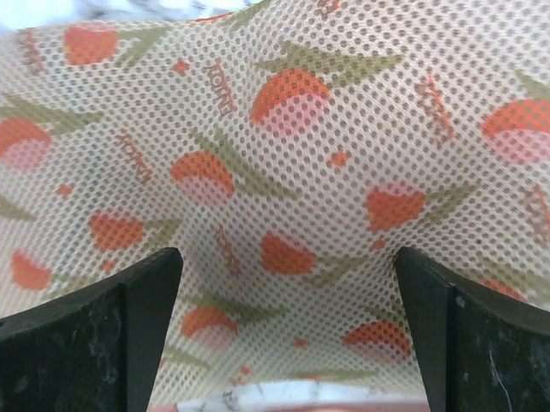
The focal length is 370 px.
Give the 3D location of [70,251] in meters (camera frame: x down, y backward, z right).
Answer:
(0.020, -0.164, -0.087)

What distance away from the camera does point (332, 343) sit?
0.152 meters

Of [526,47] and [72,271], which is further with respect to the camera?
[72,271]

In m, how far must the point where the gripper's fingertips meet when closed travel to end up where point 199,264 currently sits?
0.036

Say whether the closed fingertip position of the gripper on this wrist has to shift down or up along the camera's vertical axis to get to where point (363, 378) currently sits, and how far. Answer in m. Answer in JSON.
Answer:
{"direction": "down", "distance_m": 0.054}

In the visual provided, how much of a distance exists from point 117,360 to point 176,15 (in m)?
0.152

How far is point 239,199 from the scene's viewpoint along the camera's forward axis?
14.1 cm

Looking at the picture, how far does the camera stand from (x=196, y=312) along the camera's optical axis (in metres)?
0.157

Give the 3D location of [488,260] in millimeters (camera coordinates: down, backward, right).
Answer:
(20, -127, 77)

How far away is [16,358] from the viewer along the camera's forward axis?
0.220ft

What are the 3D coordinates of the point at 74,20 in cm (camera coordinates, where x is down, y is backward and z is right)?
(-9.2, -19.2, -9.9)

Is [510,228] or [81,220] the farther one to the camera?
[81,220]

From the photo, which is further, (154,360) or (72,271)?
(72,271)

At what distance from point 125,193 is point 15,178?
0.049 metres

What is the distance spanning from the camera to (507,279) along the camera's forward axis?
0.416ft

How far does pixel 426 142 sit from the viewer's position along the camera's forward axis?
125 millimetres

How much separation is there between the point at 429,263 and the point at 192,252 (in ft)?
0.297

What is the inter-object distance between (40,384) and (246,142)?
93 mm

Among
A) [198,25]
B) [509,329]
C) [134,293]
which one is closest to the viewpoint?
[509,329]

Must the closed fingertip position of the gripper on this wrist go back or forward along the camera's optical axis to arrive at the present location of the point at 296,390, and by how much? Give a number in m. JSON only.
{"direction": "forward", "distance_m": 0.054}

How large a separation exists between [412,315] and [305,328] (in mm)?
46

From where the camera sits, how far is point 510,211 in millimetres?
126

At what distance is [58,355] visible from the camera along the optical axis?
0.254 feet

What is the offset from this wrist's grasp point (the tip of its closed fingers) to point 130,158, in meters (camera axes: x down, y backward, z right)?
(-0.038, -0.003, -0.062)

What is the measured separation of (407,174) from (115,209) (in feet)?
0.384

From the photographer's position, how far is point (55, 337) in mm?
77

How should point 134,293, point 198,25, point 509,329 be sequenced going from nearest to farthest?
point 509,329
point 134,293
point 198,25
